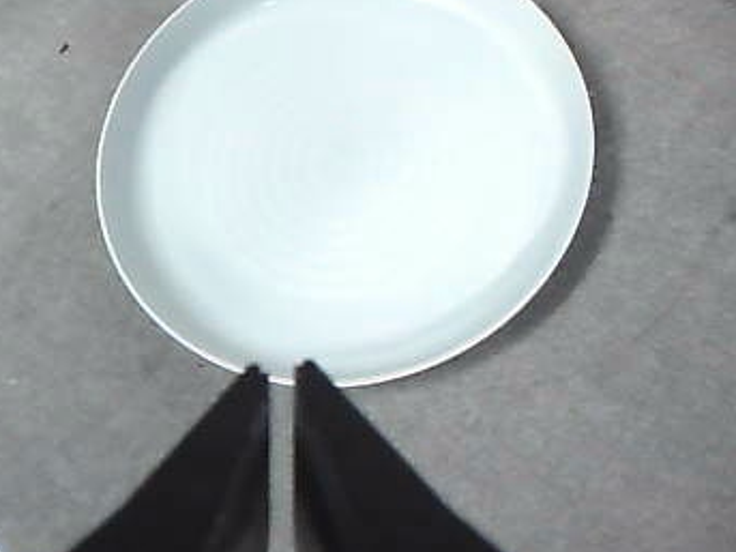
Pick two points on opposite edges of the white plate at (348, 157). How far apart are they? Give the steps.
True span ≈ 18.4 cm
Opposite edges: (97, 162), (593, 162)
Span in pixels = 593 - 97 = 496 px
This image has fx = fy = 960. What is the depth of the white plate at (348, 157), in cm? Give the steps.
Distance = focal length × true span / span in pixels = 960 × 18.4 / 496 = 35.6 cm
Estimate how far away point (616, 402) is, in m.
0.31
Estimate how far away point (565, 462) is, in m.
0.31
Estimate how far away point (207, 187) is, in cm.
37.6
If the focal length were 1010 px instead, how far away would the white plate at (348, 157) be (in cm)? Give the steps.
Distance = focal length × true span / span in pixels = 1010 × 18.4 / 496 = 37.5 cm
